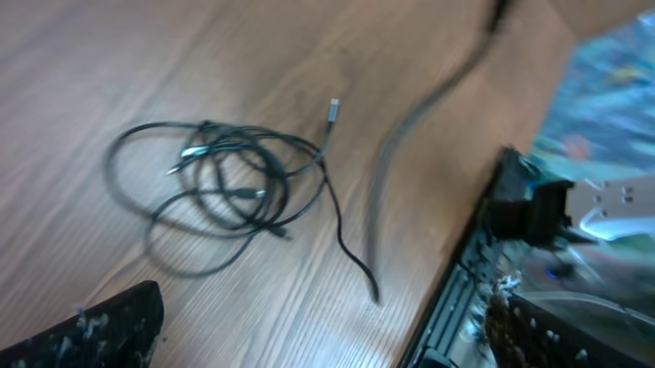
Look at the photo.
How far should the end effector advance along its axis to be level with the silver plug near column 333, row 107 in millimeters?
399
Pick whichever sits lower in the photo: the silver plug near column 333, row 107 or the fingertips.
the fingertips
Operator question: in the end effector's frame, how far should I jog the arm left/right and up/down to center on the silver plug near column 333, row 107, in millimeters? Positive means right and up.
(6, -38)
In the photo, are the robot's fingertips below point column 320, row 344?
no
